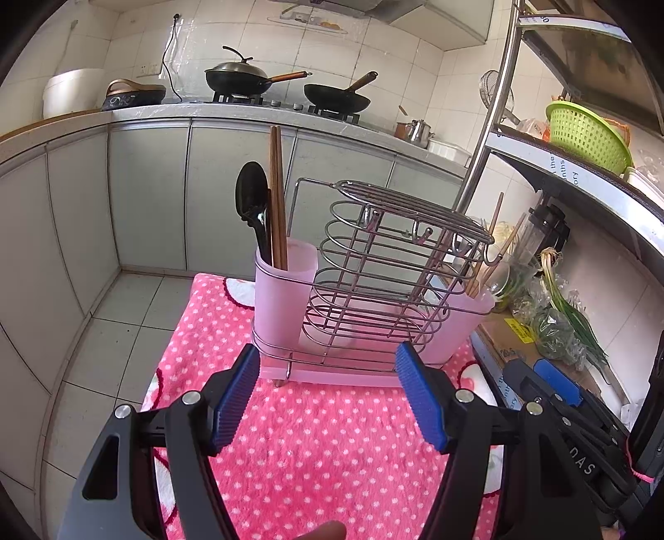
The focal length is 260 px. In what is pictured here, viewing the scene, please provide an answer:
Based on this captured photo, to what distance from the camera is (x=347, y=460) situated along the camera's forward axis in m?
0.23

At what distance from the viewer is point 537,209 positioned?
527 millimetres

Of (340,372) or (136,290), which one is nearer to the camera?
(340,372)

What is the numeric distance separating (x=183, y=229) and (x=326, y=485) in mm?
1018

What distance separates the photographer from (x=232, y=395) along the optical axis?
8.1cm

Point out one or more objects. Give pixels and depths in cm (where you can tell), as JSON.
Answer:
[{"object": "pink dotted towel", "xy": [315, 435], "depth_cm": 25.3}, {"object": "fluffy pink polka-dot cloth", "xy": [332, 452], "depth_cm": 23.9}, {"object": "glossy black plastic spoon", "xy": [251, 199], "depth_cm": 19.8}, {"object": "shiny wire-metal rack", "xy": [385, 273]}]

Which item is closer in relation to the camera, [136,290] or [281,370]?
[281,370]

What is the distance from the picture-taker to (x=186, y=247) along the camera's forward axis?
3.170 ft

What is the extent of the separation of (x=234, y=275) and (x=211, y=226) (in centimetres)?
25.9

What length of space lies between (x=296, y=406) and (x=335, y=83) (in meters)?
1.49

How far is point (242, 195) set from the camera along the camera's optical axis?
0.19 metres

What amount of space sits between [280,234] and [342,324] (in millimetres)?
178

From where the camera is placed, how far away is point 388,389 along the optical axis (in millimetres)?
330

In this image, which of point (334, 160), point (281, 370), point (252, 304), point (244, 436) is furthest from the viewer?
point (334, 160)

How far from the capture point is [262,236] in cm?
22.0

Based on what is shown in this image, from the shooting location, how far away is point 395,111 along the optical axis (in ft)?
4.04

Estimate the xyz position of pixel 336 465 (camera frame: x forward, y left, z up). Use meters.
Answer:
(0.228, -0.008, -0.201)

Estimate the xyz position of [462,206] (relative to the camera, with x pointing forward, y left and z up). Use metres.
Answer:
(0.547, -0.328, 0.185)
